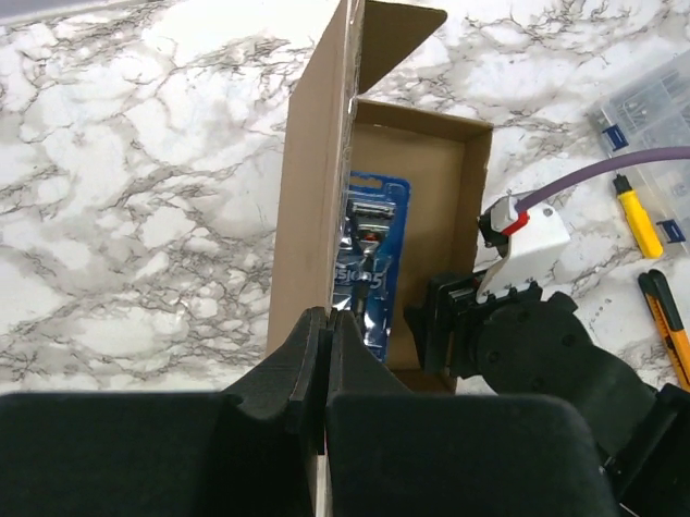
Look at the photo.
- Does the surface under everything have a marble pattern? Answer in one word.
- Yes
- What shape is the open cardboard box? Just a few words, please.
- Rectangular and shallow
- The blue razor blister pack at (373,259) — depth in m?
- 0.42 metres
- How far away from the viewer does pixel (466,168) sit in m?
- 0.44 metres
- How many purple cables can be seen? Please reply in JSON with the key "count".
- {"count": 1}
